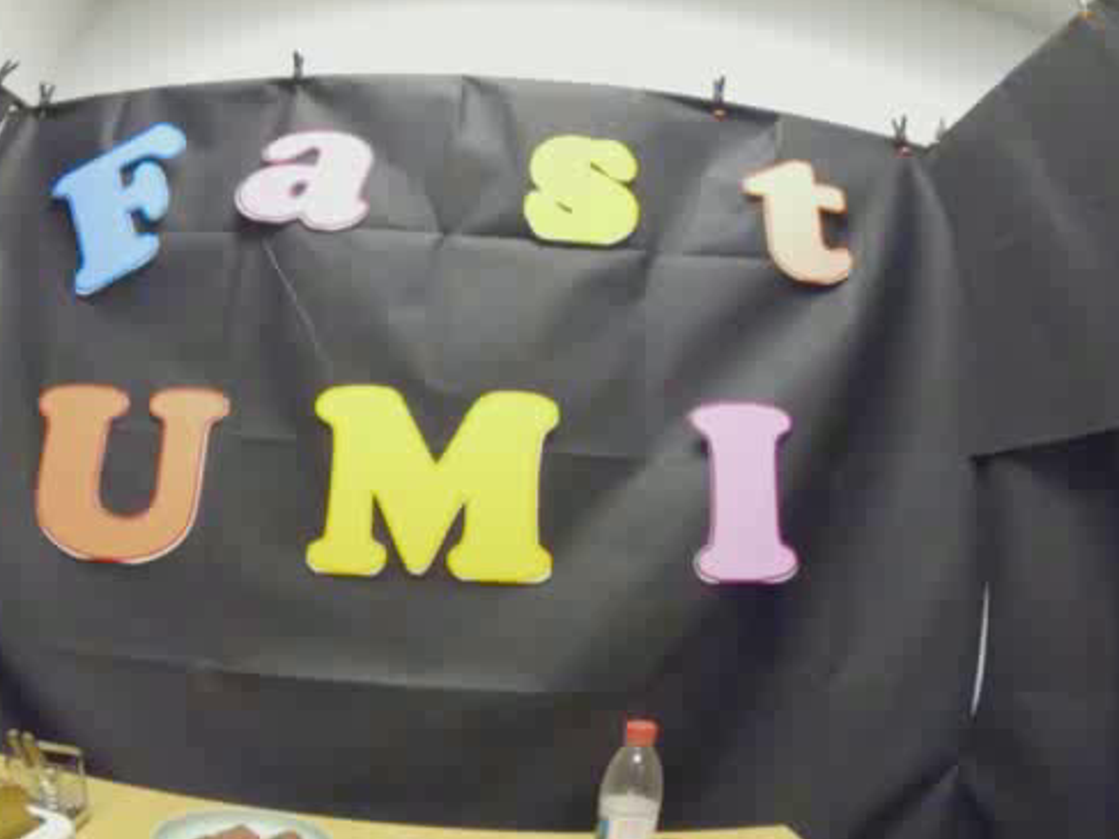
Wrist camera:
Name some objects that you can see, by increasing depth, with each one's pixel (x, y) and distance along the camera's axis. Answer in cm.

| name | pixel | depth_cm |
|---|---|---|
| colorful foam letter | [70, 513] | 101.3 |
| colorful foam letter | [106, 196] | 105.5 |
| colorful foam letter | [488, 476] | 109.6 |
| colorful foam letter | [745, 545] | 109.7 |
| colorful foam letter | [313, 180] | 110.6 |
| colorful foam letter | [789, 191] | 112.6 |
| colorful foam letter | [580, 194] | 113.3 |

